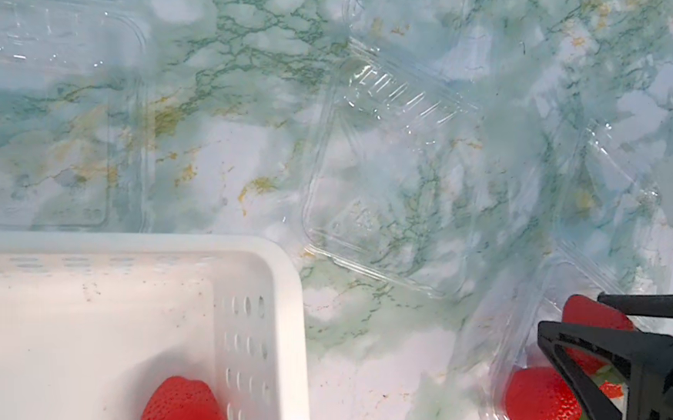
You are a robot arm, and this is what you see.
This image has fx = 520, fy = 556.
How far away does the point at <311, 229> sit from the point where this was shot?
Looks like 0.28 m.
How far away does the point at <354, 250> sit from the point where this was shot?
Looks like 0.29 m.
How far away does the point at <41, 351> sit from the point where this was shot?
Looks like 0.21 m.
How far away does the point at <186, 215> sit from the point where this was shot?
Looks like 0.25 m.
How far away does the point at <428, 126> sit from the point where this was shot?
Looks like 0.32 m.
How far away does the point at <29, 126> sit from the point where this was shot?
Looks like 0.22 m.
